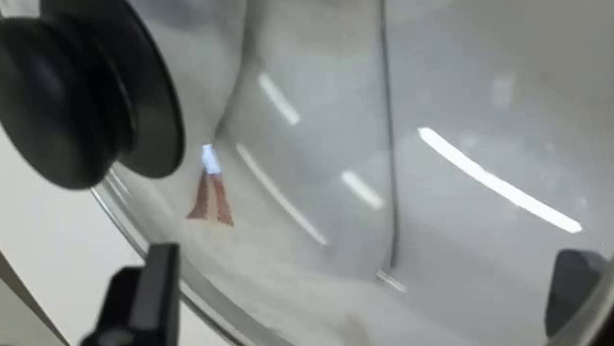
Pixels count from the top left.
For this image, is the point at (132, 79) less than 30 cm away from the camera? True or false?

true

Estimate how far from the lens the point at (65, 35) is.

18.5 cm

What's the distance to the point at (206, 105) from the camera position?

24.6 cm

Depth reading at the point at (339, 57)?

20.9 cm

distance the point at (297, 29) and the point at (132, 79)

5.1 cm

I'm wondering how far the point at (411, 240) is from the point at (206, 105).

8.2 cm

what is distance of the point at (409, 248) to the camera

24.1 cm

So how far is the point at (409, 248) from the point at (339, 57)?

7.1 cm

